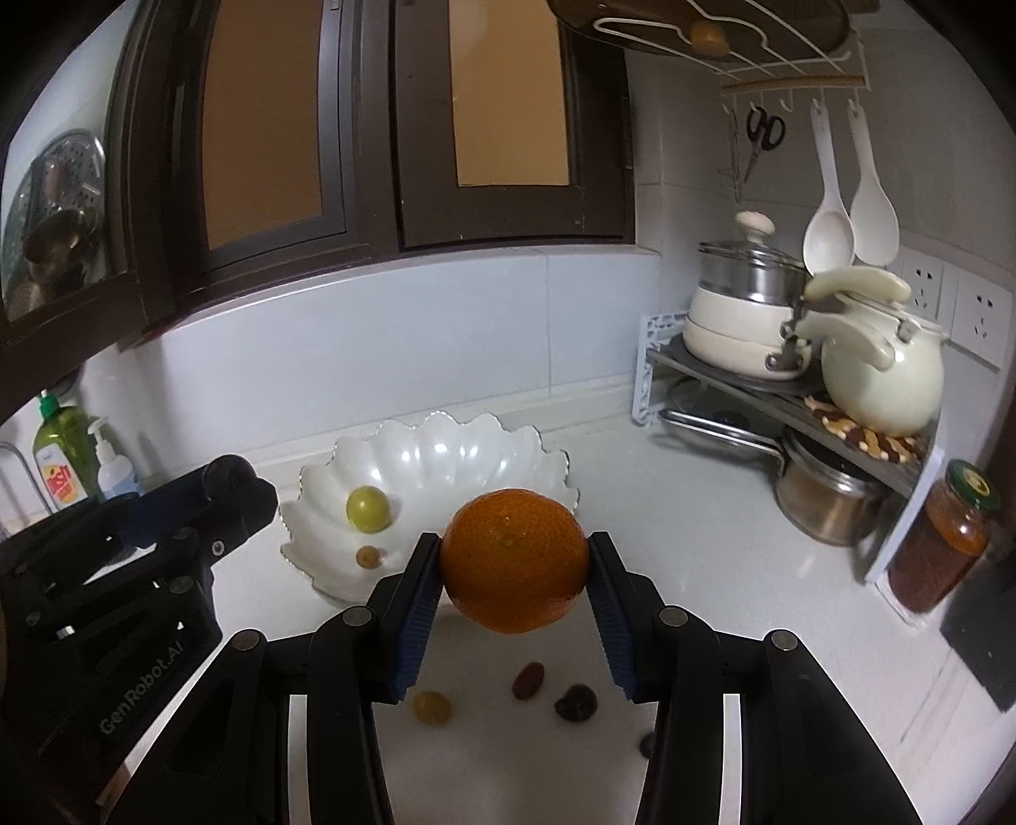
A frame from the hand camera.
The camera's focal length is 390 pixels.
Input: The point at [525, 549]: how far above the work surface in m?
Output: Around 0.205 m
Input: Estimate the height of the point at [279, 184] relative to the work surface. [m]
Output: Around 0.408 m
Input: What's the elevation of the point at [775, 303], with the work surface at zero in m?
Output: Around 0.223 m
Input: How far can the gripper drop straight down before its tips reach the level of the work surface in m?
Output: Around 0.185 m
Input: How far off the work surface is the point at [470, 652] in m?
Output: Around 0.000 m
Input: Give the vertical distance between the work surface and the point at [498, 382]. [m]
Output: Around 0.082 m
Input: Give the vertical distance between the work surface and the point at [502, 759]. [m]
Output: Around 0.000 m
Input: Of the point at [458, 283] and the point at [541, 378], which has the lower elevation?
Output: The point at [541, 378]
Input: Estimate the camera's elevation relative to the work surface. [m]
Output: Around 0.282 m
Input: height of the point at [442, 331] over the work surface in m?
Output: Around 0.164 m
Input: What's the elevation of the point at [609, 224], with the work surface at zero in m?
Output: Around 0.290 m
